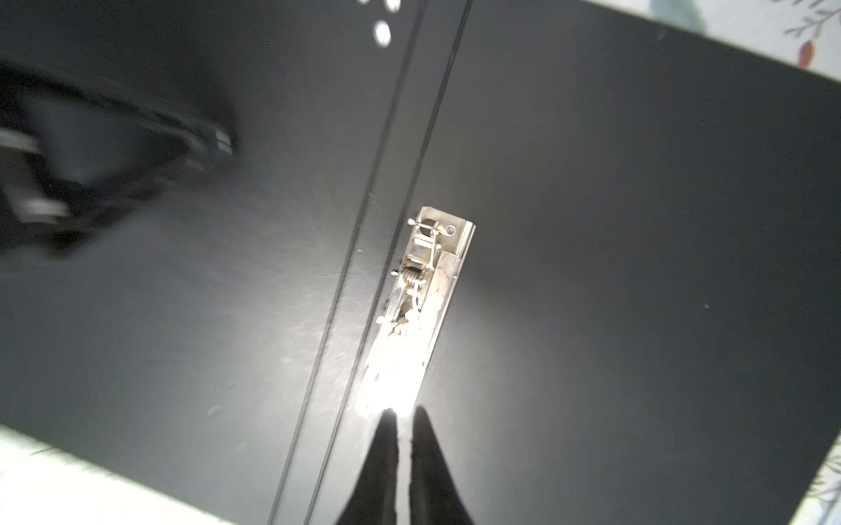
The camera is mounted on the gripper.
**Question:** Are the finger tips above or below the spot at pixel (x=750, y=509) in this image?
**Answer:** above

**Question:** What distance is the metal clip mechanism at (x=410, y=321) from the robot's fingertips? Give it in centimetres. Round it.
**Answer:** 6

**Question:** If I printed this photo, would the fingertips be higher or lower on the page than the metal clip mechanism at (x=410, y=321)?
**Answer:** lower

